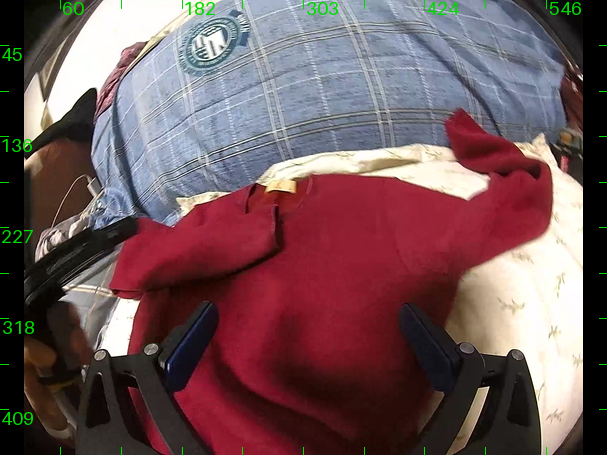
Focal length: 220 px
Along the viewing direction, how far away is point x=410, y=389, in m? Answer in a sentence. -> The depth is 0.092 m.
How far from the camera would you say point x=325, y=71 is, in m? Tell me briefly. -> 0.246 m or so.
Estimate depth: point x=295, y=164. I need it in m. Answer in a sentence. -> It's about 0.306 m away.
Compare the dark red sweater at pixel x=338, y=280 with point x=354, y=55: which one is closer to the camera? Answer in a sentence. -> I'd say the dark red sweater at pixel x=338, y=280.
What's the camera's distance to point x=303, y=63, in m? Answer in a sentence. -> The camera is 0.244 m from point x=303, y=63.
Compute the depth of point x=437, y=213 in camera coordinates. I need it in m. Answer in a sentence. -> The depth is 0.175 m.
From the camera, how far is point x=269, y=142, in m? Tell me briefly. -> Estimated at 0.311 m.
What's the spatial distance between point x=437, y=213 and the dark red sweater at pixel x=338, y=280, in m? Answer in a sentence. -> That's roughly 0.113 m.
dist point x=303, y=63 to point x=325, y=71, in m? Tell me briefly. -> Looks like 0.037 m.
